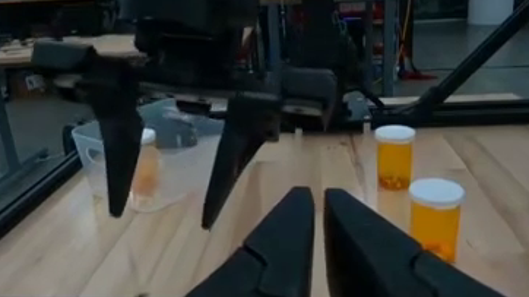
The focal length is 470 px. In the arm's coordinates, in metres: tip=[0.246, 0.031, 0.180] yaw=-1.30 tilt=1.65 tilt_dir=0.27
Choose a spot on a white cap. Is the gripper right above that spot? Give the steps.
White cap: pixel (433, 192)
Spot straight below the gripper: below the picture
Gap right in the picture ~ 0.111 m
Gap up in the picture ~ 0.276 m
Picture right, in the arm's axes = (cos(yaw), sin(yaw)) = (cos(-1.30), sin(-1.30)) = (0.267, -0.964)
Picture up, in the arm's axes = (-sin(yaw), cos(yaw)) = (0.964, 0.267)
Move = gap right * picture right + gap up * picture up = 0.111 * (0.267, -0.964) + 0.276 * (0.964, 0.267) = (0.296, -0.033) m
Goal = tip + move = (0.246, 0.031) + (0.296, -0.033) = (0.542, -0.002) m
Length of the move = sqrt(0.296**2 + (-0.033)**2) = 0.298 m
Lined up (within 0.02 m)? 0.298 >= 0.02, so no
